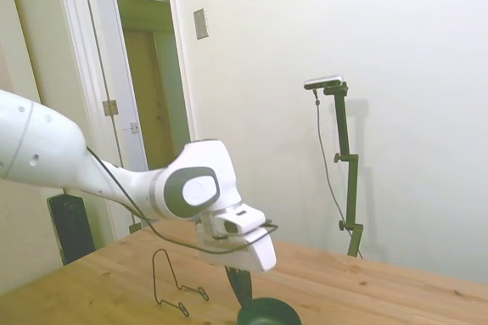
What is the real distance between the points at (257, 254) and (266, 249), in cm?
2.1
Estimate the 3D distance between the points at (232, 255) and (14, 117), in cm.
42.8
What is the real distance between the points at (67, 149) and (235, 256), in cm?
35.8
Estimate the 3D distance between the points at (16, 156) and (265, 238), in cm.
40.2
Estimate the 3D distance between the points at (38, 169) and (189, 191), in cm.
22.4
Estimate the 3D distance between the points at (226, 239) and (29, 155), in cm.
36.6
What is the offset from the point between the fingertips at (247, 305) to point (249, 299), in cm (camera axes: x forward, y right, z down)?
-0.9, 0.4, -1.4
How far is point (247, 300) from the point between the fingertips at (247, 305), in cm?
1.9
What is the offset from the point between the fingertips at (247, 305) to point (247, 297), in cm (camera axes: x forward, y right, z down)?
-1.5, -0.1, -2.1
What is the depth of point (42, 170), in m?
0.424
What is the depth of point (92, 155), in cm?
56.2
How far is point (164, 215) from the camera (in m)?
0.575
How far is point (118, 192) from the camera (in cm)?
60.4
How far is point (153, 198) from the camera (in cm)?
57.0
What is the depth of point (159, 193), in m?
0.552
